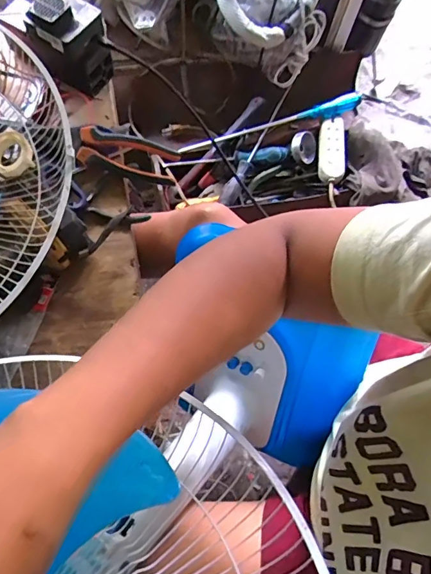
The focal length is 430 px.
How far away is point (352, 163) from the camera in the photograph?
92.7 centimetres

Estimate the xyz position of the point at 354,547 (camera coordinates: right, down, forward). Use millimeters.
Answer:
(102, 191, 316)

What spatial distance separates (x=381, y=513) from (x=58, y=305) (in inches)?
15.67

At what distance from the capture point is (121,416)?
0.211 metres

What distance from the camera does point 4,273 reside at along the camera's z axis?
17.32 inches

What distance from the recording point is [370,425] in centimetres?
30.2

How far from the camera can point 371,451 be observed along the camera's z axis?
307 millimetres

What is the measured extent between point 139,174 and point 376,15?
0.711 meters

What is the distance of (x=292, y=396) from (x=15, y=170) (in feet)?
1.367

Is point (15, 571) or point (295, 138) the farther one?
point (295, 138)

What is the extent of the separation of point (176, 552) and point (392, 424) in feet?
0.613

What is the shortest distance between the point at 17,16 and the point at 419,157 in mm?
835

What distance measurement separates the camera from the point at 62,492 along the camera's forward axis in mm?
184

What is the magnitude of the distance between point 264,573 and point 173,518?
0.416ft

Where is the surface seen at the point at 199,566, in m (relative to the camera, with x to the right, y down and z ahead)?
(-0.012, 0.207, 0.313)

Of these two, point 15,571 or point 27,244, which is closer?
point 15,571

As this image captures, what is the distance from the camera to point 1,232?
462 mm

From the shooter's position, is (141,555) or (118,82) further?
(118,82)

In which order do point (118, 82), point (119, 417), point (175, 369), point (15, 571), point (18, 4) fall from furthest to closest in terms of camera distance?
point (118, 82) > point (18, 4) > point (175, 369) > point (119, 417) > point (15, 571)

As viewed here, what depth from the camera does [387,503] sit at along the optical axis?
30.5cm

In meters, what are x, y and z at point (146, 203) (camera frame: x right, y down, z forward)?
(-0.151, -0.182, 0.953)

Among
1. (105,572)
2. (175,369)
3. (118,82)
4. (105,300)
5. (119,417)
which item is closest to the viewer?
(119,417)

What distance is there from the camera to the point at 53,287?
52.2 centimetres
